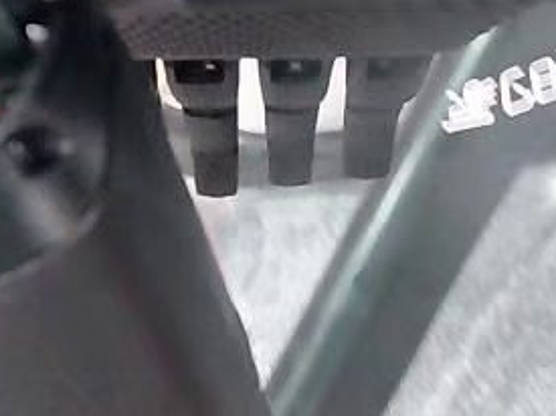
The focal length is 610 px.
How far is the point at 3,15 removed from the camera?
5.9 centimetres

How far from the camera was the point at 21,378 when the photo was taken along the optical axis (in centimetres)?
7.0

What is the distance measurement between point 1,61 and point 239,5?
2.5 centimetres

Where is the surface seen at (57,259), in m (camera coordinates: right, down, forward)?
(-0.024, 0.006, 0.065)

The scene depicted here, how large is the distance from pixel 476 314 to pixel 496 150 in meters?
0.36

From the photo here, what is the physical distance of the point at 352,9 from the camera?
0.07 meters

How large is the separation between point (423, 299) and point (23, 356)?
351 mm

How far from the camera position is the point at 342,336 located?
376 mm

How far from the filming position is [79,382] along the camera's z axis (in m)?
0.07

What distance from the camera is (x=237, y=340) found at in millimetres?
97

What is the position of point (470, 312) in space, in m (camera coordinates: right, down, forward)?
(0.199, 0.109, 0.653)

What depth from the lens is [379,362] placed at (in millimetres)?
394

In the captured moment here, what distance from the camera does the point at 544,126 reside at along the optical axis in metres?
0.31

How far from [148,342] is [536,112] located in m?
0.29

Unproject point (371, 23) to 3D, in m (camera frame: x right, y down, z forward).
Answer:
(0.010, -0.020, 0.068)

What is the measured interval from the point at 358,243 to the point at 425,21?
0.31 meters

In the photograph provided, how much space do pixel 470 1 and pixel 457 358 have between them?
0.63m

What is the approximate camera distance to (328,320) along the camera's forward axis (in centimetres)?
38.0
